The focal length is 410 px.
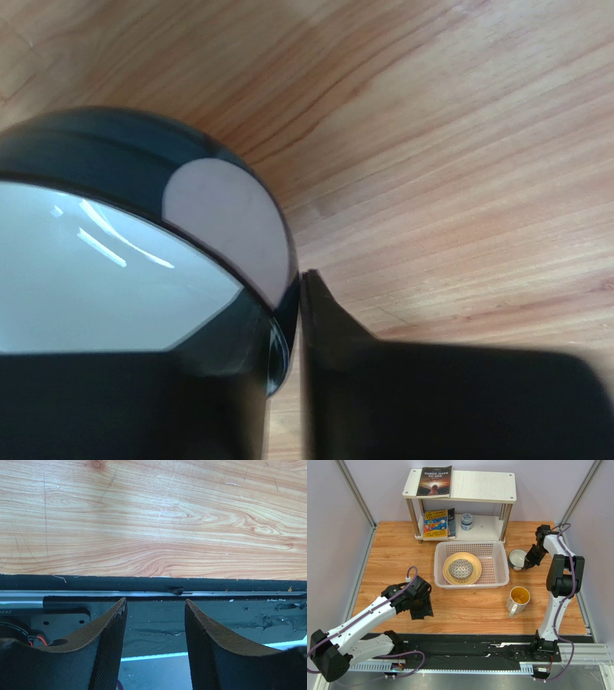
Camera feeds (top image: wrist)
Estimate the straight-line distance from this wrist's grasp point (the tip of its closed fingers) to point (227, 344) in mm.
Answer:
69

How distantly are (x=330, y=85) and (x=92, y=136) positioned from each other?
6.8 centimetres

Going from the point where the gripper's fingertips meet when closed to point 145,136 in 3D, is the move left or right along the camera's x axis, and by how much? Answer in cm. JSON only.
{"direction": "left", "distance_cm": 3.0}

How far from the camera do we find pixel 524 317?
0.186 metres

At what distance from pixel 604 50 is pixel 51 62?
0.160 meters

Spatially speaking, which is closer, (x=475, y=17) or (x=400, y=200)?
(x=475, y=17)

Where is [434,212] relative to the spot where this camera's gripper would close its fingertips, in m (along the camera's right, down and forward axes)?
(0.056, -0.023, 0.003)

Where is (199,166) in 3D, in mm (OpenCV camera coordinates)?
(-27, -16, 101)

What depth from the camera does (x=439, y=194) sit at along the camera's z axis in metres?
0.146

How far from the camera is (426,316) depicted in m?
0.196

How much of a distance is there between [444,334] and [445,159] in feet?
0.335

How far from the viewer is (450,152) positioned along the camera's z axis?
0.134 meters

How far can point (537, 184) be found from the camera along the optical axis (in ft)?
0.453

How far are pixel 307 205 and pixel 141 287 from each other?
2.82 inches

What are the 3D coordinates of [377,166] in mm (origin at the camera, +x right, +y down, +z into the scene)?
(23, -21, 141)

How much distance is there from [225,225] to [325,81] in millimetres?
56

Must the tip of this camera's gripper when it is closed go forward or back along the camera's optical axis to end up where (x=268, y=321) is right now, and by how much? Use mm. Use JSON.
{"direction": "back", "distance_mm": 48}

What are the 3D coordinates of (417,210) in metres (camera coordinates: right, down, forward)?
(0.040, -0.007, 0.152)

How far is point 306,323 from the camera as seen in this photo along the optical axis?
95mm

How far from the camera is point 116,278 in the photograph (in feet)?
0.503

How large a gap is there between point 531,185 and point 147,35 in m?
0.130

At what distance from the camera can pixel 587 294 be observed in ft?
0.560

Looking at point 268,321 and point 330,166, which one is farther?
point 330,166

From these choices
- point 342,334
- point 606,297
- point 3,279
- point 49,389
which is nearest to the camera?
point 49,389

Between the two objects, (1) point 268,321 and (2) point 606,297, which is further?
(2) point 606,297

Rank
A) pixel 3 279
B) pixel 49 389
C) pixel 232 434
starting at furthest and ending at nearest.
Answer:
pixel 3 279 > pixel 232 434 > pixel 49 389

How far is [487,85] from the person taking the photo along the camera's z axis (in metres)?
0.118
